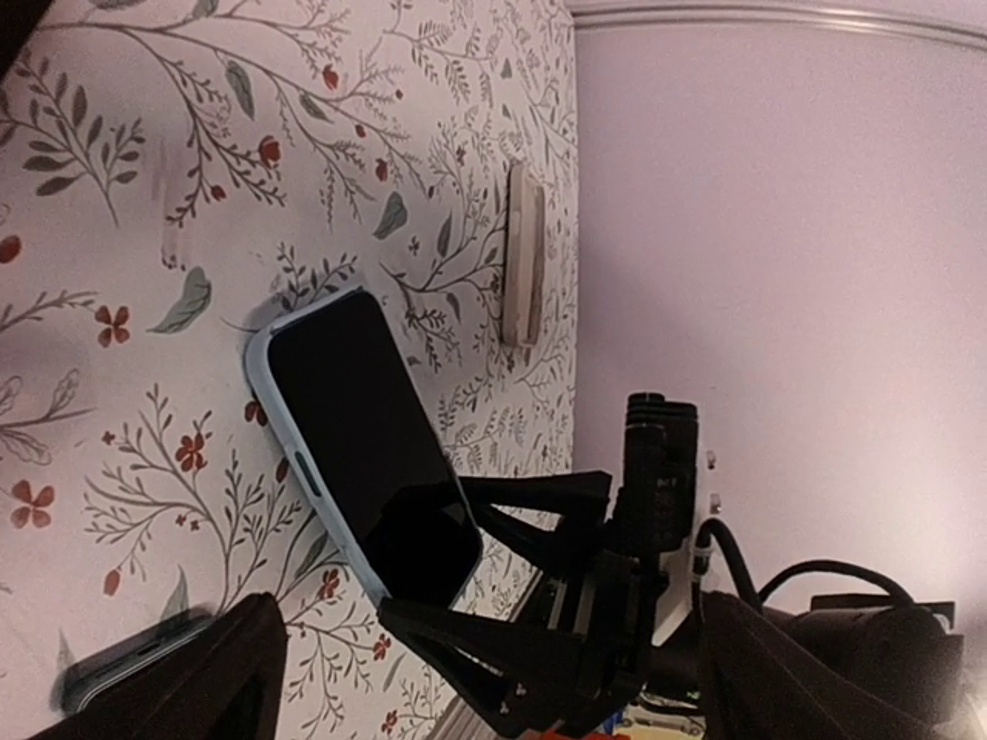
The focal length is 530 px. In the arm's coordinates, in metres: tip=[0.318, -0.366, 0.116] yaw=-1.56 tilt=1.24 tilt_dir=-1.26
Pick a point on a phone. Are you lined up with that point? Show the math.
Phone: at (327, 373)
Going straight down, the gripper lands at: (141, 515)
Error right in the picture ≈ 0.078 m
Error up in the picture ≈ 0.032 m
Picture right, in the arm's axes = (cos(yaw), sin(yaw)) = (cos(-1.56), sin(-1.56)) = (0.011, -1.000)
Picture up, in the arm's axes = (-sin(yaw), cos(yaw)) = (1.000, 0.011)
Move = error right * picture right + error up * picture up = 0.078 * (0.011, -1.000) + 0.032 * (1.000, 0.011) = (0.033, -0.078) m
New position = tip + move = (0.318, -0.366) + (0.033, -0.078) = (0.351, -0.444) m
Distance to move = sqrt(0.033^2 + (-0.078)^2) = 0.085 m
Lined up (within 0.02 m)? 0.085 >= 0.02, so no
